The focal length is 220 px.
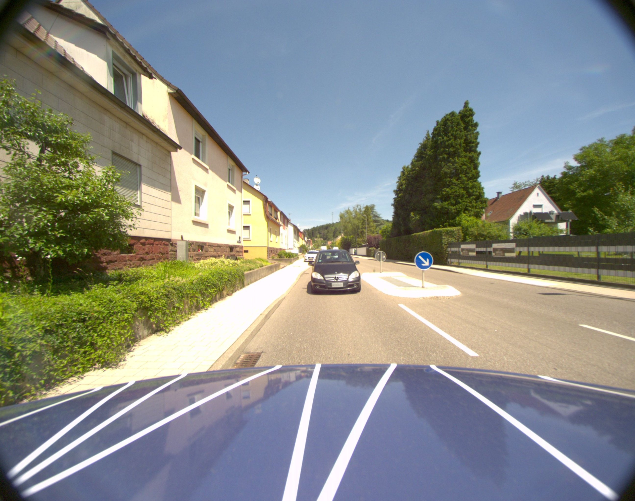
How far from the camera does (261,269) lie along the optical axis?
11.7m

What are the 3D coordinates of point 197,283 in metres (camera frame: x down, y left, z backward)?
(0.79, 3.10, -5.73)

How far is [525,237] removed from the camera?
49.3ft

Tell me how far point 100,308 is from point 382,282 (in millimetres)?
10299

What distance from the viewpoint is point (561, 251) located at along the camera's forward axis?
8.91m

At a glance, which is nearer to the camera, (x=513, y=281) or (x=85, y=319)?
(x=85, y=319)

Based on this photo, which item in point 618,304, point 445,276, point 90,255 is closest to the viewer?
point 90,255

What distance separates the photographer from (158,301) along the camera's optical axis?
12.4 feet

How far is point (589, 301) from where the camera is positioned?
6425 millimetres

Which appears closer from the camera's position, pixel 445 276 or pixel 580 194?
pixel 445 276

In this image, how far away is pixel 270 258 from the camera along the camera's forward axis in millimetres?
25958

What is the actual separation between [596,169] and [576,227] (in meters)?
7.49

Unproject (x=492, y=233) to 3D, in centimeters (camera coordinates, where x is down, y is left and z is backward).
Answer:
(-135, -1182, -1515)

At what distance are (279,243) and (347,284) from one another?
25466mm

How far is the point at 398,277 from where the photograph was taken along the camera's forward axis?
12.1 meters

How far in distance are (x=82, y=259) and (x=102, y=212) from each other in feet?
3.08

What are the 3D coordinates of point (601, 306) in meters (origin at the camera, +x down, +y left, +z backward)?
(1.43, -7.55, -5.95)

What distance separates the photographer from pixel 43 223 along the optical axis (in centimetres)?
341

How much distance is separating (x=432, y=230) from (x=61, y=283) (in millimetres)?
23297

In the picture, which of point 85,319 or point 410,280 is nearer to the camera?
point 85,319

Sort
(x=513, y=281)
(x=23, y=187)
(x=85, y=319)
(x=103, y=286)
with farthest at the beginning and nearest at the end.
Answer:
(x=513, y=281) > (x=103, y=286) > (x=23, y=187) > (x=85, y=319)

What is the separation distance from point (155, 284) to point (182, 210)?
450 centimetres

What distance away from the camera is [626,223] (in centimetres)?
937
